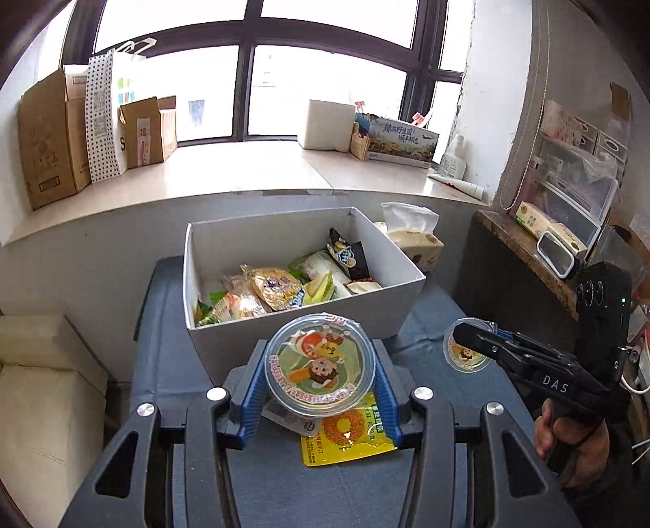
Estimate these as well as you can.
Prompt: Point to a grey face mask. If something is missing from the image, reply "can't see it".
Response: can't see it

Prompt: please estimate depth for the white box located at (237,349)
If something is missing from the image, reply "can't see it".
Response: 0.242 m

